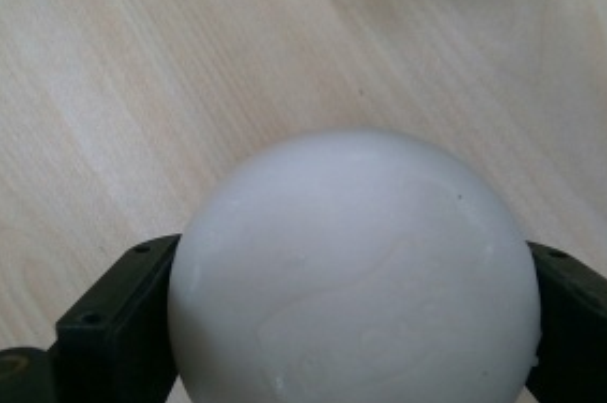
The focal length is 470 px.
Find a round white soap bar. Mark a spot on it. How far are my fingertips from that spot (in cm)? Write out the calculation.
Where the fingertips would meet: at (332, 256), depth ≈ 11.2 cm
Round white soap bar: at (354, 294), depth ≈ 7.1 cm
Forward = object depth − fingertip depth = 7.1 − 11.2 = -4.1 cm
Right of the fingertips ≈ 0.0 cm
Down from the fingertips ≈ 0.3 cm
Distance = √(forward² + right² + down²) = √((-4.1)² + 0.0² + 0.3²) = 4.1 cm
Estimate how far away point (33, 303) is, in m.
0.148
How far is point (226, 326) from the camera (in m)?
0.074
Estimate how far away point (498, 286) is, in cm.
7.3
